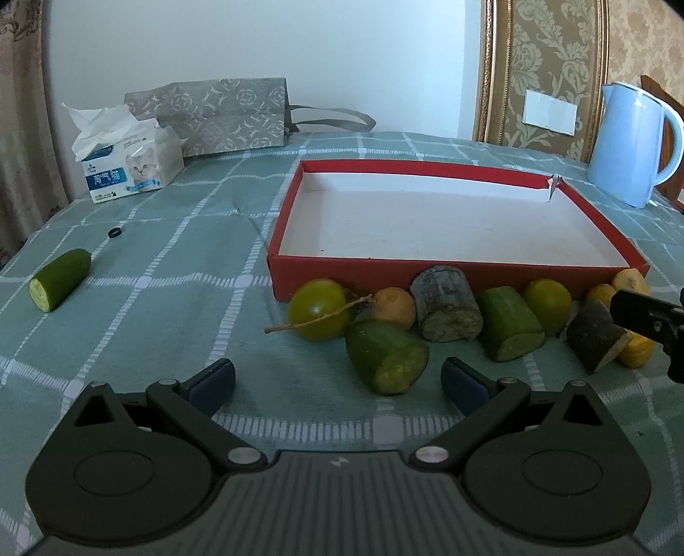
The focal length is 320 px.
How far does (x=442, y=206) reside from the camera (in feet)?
1.007

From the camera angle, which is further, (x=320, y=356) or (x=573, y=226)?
(x=573, y=226)

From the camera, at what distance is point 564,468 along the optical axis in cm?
4.5

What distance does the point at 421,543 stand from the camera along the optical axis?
36 millimetres

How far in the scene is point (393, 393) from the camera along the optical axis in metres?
0.142

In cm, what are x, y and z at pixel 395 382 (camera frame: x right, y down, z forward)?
(2.5, 4.4, 13.7)

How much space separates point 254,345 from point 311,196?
0.642 ft

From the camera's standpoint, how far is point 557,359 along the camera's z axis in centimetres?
15.8

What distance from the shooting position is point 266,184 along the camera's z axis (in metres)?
0.358

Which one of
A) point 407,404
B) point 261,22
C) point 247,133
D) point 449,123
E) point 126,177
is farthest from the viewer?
point 449,123

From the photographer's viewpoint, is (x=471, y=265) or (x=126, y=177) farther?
(x=126, y=177)

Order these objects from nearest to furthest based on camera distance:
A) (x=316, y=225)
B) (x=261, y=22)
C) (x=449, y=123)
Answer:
1. (x=316, y=225)
2. (x=261, y=22)
3. (x=449, y=123)

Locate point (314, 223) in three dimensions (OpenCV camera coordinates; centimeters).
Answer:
(-2.2, -5.4, 27.6)

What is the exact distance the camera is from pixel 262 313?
192 mm

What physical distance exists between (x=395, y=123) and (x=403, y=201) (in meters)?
0.525

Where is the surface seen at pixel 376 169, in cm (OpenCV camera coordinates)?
(4.1, -12.7, 33.4)

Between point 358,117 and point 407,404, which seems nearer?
point 407,404

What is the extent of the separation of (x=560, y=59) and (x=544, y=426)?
891mm

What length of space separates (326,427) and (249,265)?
0.457ft

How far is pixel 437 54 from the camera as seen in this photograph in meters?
0.605

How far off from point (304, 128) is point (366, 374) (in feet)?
1.977

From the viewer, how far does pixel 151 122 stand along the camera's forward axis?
339 mm

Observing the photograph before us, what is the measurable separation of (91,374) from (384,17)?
2.745 ft
